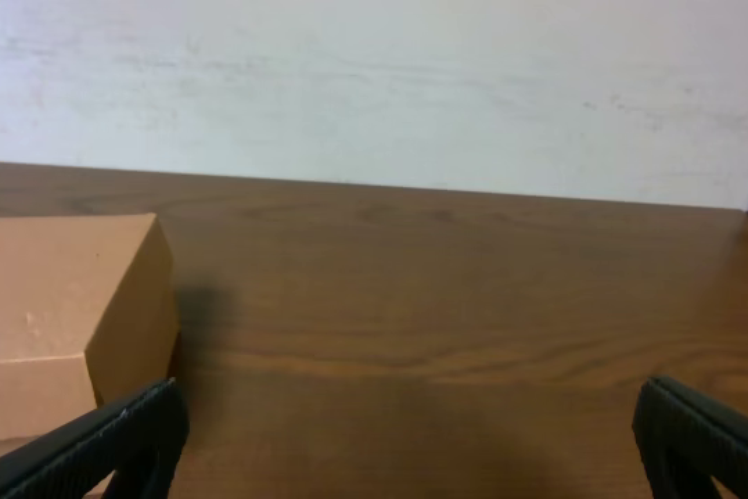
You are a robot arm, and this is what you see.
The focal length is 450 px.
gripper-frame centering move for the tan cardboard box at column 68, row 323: left by 15cm; down by 4cm
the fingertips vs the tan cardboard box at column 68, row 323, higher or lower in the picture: lower
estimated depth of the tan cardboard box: 20cm
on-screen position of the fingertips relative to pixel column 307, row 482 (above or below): above
